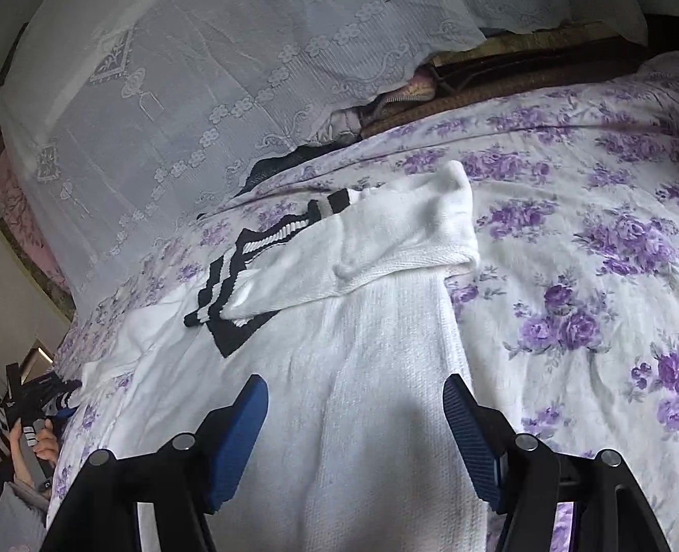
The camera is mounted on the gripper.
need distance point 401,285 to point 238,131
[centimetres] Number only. 61.9
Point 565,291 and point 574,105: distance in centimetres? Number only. 27.2
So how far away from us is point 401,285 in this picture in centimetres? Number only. 19.8
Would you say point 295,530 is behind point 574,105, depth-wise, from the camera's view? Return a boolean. false
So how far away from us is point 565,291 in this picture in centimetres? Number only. 13.4
